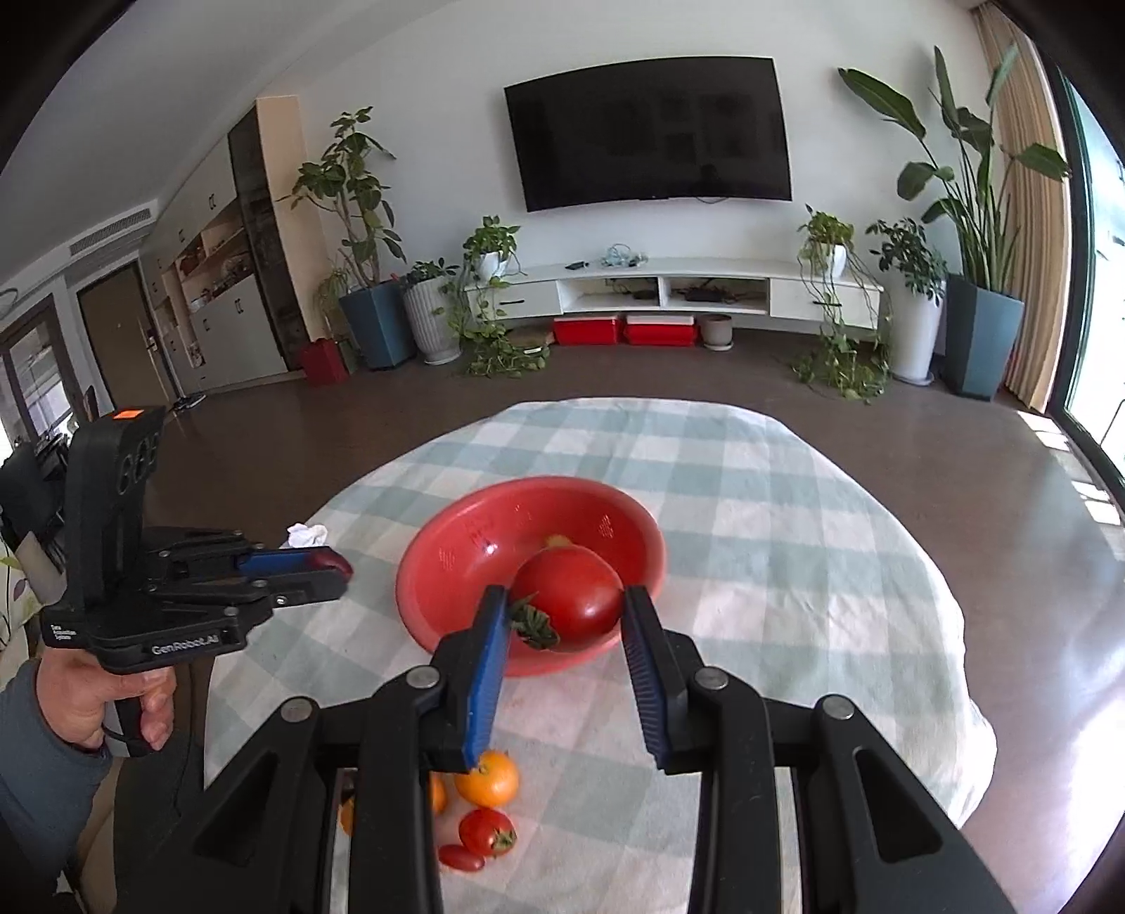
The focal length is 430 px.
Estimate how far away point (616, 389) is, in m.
1.747
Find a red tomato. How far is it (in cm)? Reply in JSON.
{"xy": [568, 591], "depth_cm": 11.0}
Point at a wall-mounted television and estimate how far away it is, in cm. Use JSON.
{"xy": [661, 128], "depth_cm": 145.7}
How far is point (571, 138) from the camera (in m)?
1.611
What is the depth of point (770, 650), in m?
0.268
